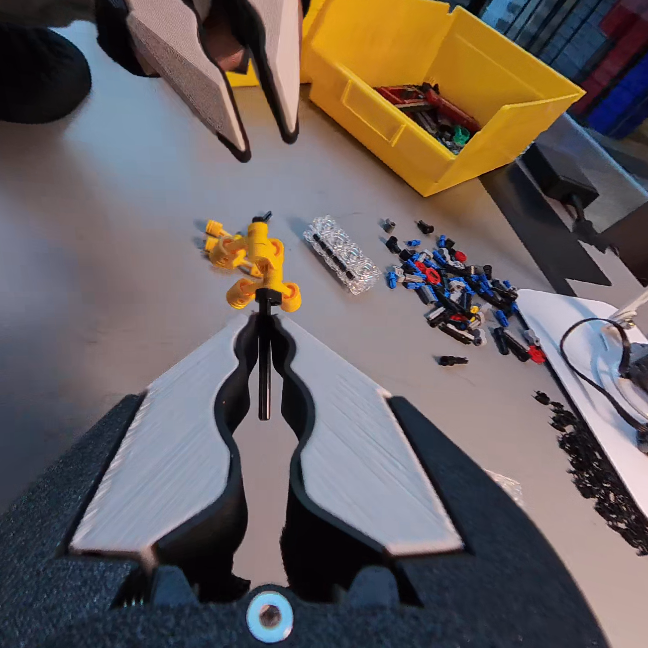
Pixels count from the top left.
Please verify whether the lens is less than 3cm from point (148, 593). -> No.
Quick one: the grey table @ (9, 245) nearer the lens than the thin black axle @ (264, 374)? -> No.
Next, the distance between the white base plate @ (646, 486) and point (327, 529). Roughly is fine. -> 34cm.
